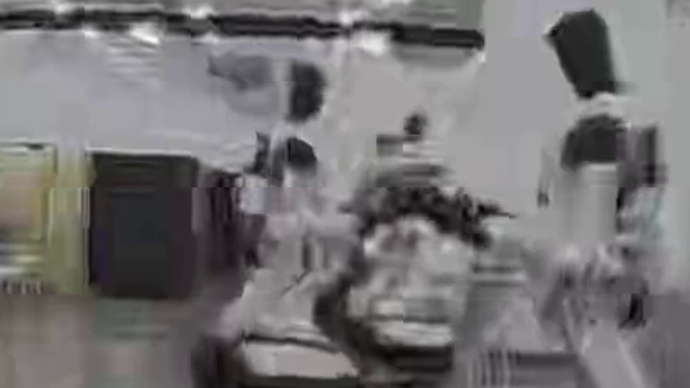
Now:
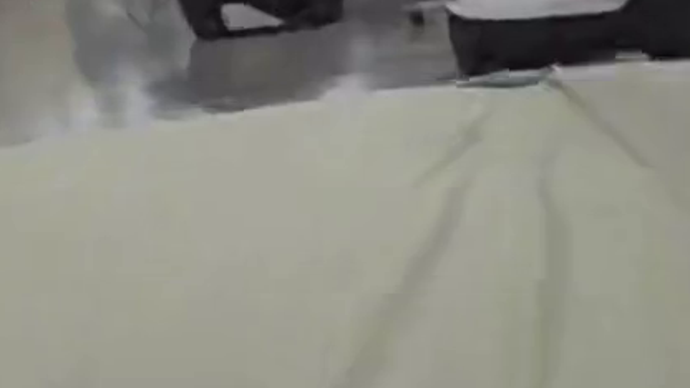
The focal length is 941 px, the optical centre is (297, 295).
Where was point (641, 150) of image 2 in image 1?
out of view
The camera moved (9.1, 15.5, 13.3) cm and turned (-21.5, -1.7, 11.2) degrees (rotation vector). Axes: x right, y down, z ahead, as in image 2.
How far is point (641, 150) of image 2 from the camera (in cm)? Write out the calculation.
In image 1: out of view, so can't triangulate
Estimated depth ≈ 72.8 cm
